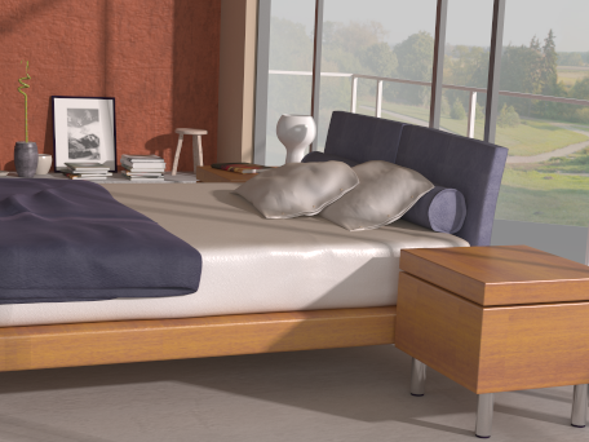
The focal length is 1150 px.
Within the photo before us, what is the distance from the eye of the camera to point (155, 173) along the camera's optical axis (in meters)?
8.31

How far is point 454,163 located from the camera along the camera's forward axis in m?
4.91

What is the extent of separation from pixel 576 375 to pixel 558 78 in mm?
21014

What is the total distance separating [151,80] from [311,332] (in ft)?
15.8

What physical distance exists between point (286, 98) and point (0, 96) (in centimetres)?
1790

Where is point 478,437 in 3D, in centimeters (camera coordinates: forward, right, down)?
(392, 64, 75)

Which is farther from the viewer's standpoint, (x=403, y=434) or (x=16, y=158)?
(x=16, y=158)

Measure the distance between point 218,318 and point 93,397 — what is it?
54 cm

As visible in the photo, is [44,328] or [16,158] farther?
[16,158]

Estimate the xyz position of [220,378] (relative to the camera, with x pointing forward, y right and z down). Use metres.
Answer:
(4.52, -0.29, 0.62)

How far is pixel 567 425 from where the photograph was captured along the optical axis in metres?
4.08

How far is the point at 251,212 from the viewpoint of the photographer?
16.5 feet

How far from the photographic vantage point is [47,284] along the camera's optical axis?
12.9ft

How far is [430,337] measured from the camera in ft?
13.5

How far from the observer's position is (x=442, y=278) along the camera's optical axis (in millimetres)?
4035

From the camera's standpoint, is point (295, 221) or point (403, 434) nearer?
point (403, 434)

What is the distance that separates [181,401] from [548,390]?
1456mm

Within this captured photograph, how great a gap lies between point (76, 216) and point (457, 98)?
21.0 m

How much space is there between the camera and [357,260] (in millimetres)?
4382

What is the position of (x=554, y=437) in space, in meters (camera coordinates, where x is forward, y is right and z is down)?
(3.95, 0.92, 0.76)

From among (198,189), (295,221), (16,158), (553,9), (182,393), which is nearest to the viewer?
(182,393)

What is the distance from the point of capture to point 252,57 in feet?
27.6

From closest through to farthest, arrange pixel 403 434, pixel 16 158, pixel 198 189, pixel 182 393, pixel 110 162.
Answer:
pixel 403 434 → pixel 182 393 → pixel 198 189 → pixel 16 158 → pixel 110 162
